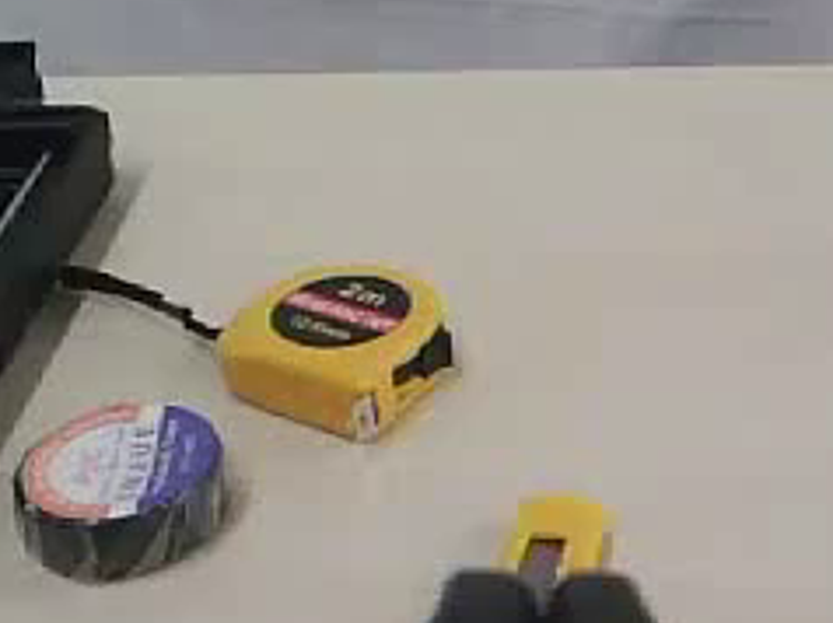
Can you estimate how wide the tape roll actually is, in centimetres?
About 5.2cm.
